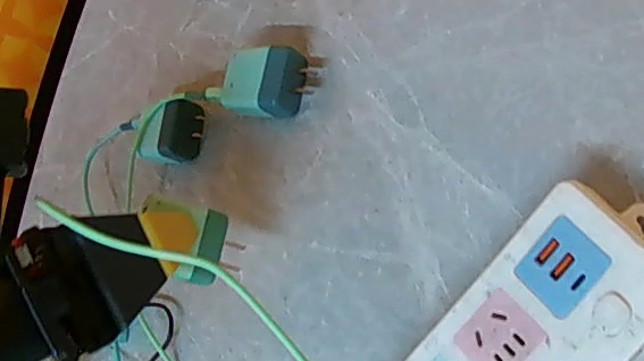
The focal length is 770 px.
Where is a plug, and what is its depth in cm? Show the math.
Location: (265, 82)
Edges: (223, 78), (306, 83)
Apparent size = √((306 - 223)² + (83 - 78)²) = 83 px
Real size ≈ 5.3 cm
Depth = focal length × real size / apparent size = 770 × 5.3 / 83 = 49.2 cm
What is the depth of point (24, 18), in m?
0.701
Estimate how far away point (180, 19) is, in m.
0.585
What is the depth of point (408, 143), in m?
0.416
